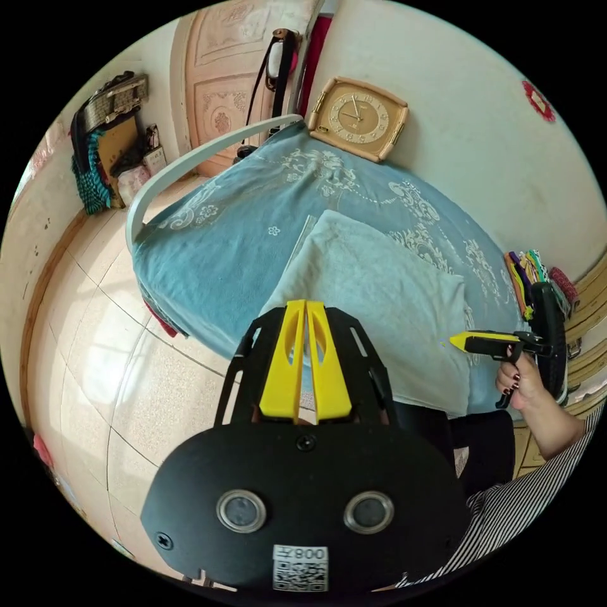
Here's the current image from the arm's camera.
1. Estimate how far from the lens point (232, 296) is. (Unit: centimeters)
Approximately 36.9 cm.
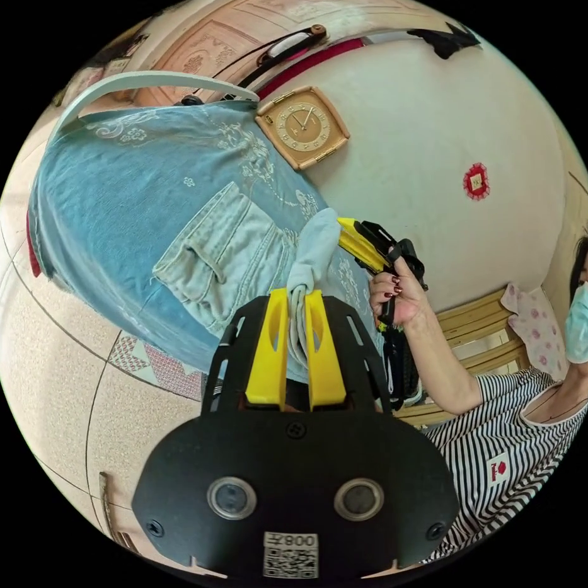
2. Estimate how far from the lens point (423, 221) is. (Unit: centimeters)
Approximately 132.2 cm.
